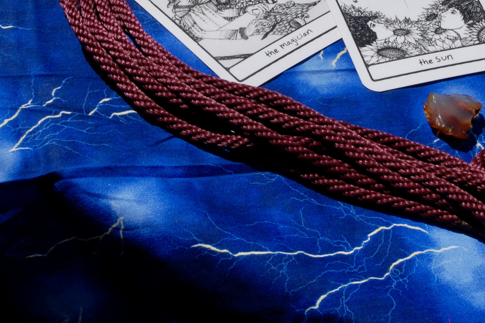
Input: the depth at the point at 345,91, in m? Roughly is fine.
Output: 0.45 metres from the camera.
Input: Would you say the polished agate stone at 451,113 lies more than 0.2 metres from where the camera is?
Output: Yes.
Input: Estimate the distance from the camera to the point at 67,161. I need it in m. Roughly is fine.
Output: Its depth is about 0.41 metres.
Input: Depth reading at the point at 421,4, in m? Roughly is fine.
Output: 0.47 metres.
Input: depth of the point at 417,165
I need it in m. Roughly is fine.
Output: About 0.41 metres.
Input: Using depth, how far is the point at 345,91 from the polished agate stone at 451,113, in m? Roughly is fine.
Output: Approximately 0.05 metres.
